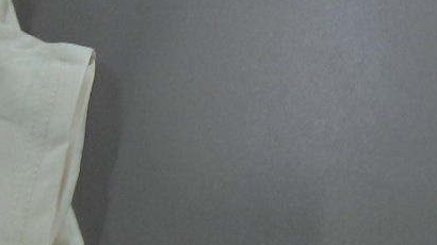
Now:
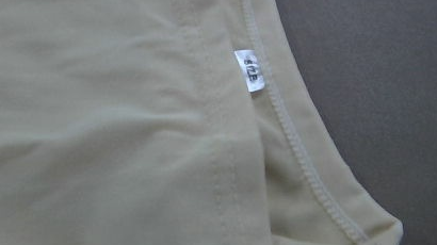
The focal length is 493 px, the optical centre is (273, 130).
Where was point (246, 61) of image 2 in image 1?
out of view
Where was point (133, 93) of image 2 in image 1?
out of view
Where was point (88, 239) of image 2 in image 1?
out of view
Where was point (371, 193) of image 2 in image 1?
out of view
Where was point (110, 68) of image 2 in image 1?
out of view
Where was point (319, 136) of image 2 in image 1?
out of view
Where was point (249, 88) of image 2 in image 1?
out of view
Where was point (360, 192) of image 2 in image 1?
out of view
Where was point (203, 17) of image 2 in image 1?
out of view
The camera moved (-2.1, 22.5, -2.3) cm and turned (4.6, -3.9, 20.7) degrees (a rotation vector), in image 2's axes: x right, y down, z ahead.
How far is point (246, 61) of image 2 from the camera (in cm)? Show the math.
Match in image 1: out of view, so can't triangulate
Depth ≈ 20.6 cm
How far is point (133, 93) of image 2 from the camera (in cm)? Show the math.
Match in image 1: out of view, so can't triangulate
Depth ≈ 19.3 cm
